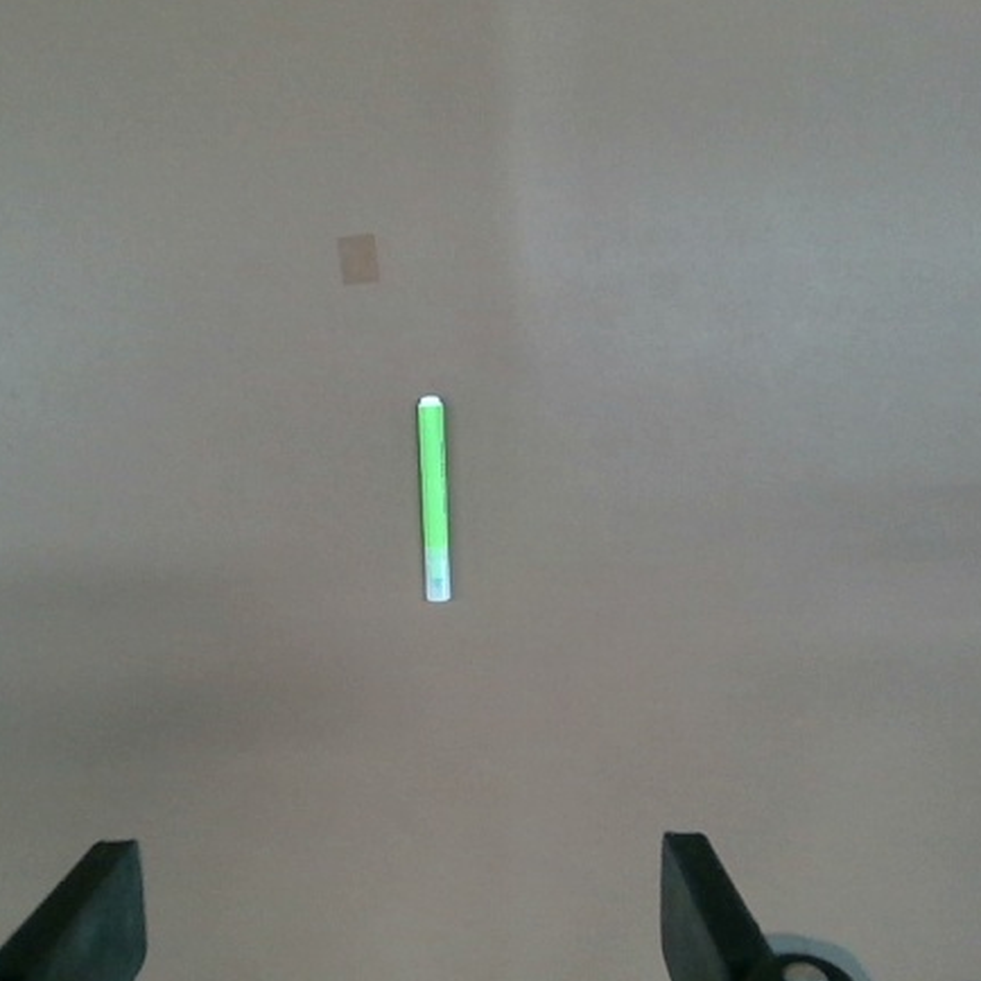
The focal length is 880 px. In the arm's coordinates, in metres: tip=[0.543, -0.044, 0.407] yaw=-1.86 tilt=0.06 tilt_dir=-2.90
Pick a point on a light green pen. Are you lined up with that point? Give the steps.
Light green pen: at (432, 410)
Spot straight below the gripper: (428, 531)
Offset right in the image ≈ 0.005 m
Offset up in the image ≈ 0.079 m
Image right, in the arm's axes = (cos(yaw), sin(yaw)) = (cos(-1.86), sin(-1.86)) = (-0.285, -0.958)
Image up, in the arm's axes = (-sin(yaw), cos(yaw)) = (0.958, -0.285)
Move = offset right * image right + offset up * image up = 0.005 * (-0.285, -0.958) + 0.079 * (0.958, -0.285) = (0.074, -0.027) m
Goal = tip + move = (0.543, -0.044) + (0.074, -0.027) = (0.617, -0.071) m
Distance to move = sqrt(0.074^2 + (-0.027)^2) = 0.079 m
Lined up (within 0.02 m)? 0.079 >= 0.02, so no
